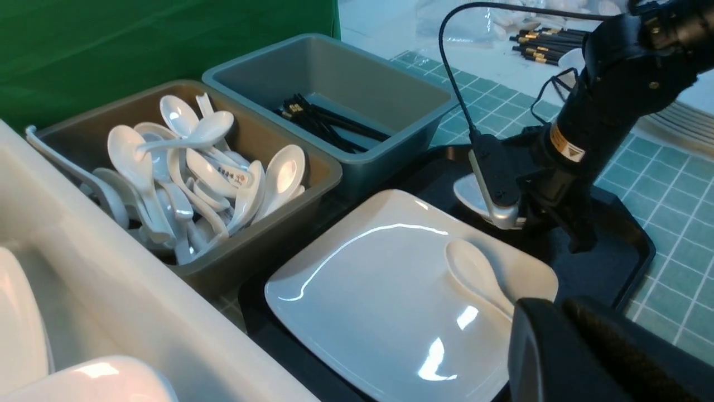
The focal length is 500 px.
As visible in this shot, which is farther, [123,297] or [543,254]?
[543,254]

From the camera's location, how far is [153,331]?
380 millimetres

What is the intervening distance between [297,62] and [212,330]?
568 mm

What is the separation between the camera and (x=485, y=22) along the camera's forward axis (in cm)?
106.7

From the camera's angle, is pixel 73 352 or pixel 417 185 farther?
pixel 417 185

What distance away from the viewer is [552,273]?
0.53 meters

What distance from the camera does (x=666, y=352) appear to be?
8.7cm

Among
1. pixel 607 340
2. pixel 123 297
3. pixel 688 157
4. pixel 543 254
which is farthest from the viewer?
pixel 688 157

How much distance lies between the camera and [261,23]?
2.458 feet

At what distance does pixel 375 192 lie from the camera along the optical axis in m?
0.65

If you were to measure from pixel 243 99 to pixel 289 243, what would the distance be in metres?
0.21

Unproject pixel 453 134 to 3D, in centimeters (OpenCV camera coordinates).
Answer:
(14.6, -11.3, 77.9)

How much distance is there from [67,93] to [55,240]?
0.21 m

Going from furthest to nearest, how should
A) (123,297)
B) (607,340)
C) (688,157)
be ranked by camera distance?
(688,157), (123,297), (607,340)

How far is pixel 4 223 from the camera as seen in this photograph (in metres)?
0.55

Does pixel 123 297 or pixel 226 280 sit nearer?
pixel 123 297

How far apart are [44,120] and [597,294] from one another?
645 mm

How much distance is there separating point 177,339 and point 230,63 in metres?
0.47

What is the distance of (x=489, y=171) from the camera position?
49.9 cm

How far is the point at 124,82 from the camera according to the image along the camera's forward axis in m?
0.63

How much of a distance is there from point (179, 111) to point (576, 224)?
1.578 feet

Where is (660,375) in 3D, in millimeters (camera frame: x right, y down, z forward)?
(50, 28, 84)

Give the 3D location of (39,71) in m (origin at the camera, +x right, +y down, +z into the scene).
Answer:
(-0.348, -0.148, 0.550)
